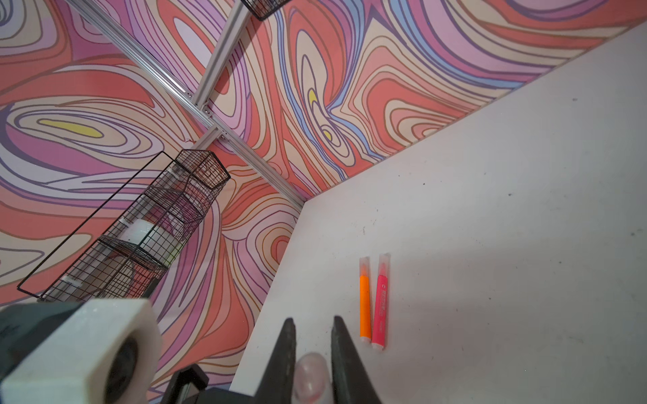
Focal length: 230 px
> At what distance from the camera does the capped orange pen near <365, 304> appear?
A) 35.4 centimetres
B) 68.5 centimetres
A
> Tell me the distance from the viewpoint to the spot at <574, 182>.
A) 56.0 centimetres
B) 25.5 centimetres
C) 37.8 centimetres
B
> Quick one: the spot at <91, 209> or the spot at <281, 371>, which is farther out from the camera?
A) the spot at <281, 371>
B) the spot at <91, 209>
B
> Along the viewing direction, how far away is the spot at <238, 139>?
A) 73.8 centimetres
B) 17.5 centimetres
C) 36.0 centimetres
D) 8.5 centimetres
A
> Compute the depth difference, the spot at <252, 98> minus the spot at <413, 80>.
A) 7.0 centimetres
B) 14.8 centimetres
B
